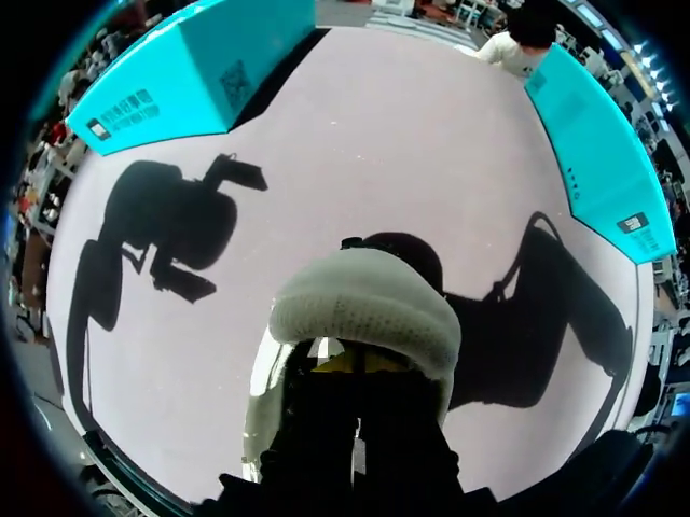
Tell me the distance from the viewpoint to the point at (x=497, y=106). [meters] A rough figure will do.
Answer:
0.22 m.
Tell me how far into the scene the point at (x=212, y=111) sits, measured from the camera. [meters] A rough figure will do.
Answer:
0.14 m.
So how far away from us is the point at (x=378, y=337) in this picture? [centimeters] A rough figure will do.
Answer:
7 cm.
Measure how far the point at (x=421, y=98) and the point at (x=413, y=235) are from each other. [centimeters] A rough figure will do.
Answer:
17 cm.
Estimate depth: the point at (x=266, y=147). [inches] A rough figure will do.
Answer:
7 in.
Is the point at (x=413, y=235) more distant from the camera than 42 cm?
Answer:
No.
